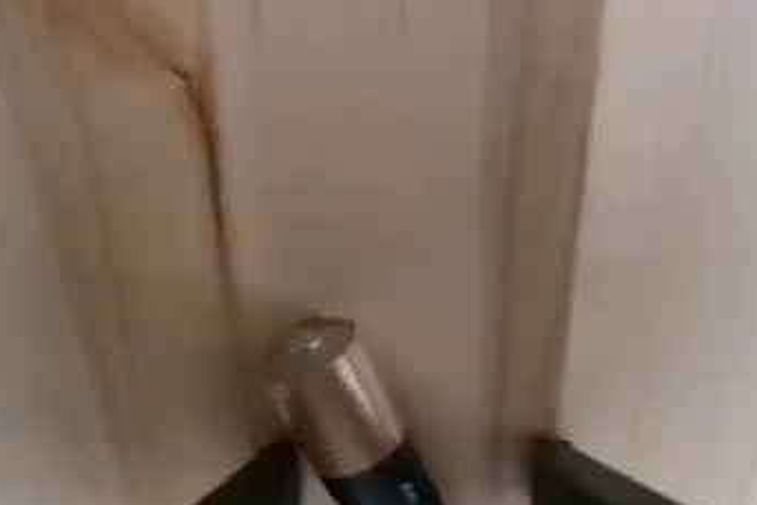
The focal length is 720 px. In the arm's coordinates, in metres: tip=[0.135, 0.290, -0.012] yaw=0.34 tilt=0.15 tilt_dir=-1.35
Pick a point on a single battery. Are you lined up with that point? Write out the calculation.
Single battery: at (377, 475)
Spot straight below the gripper: (425, 471)
Gap right in the image ≈ -0.007 m
Gap up in the image ≈ 0.012 m
Image right, in the arm's axes = (cos(yaw), sin(yaw)) = (cos(0.34), sin(0.34)) = (0.943, 0.333)
Image up, in the arm's axes = (-sin(yaw), cos(yaw)) = (-0.333, 0.943)
Move = gap right · image right + gap up · image up = -0.007 · (0.943, 0.333) + 0.012 · (-0.333, 0.943) = (-0.011, 0.009) m
Goal = tip + move = (0.135, 0.290) + (-0.011, 0.009) = (0.124, 0.299) m
Distance to move = √((-0.011)² + 0.009²) = 0.014 m
Lined up (within 0.02 m)? 0.014 < 0.02, so yes
